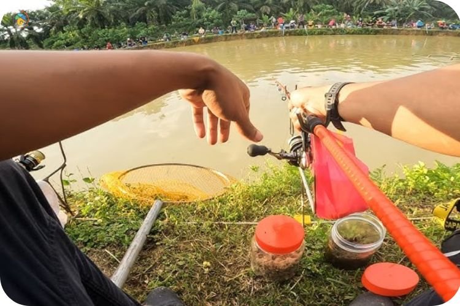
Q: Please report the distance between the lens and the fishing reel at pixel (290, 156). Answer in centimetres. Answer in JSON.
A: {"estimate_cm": 74.7}
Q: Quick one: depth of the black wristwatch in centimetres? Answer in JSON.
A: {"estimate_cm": 60.8}
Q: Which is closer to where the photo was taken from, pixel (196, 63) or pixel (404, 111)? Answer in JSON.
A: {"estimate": "pixel (196, 63)"}
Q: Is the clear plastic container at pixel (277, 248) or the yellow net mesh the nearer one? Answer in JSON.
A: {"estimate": "clear plastic container"}
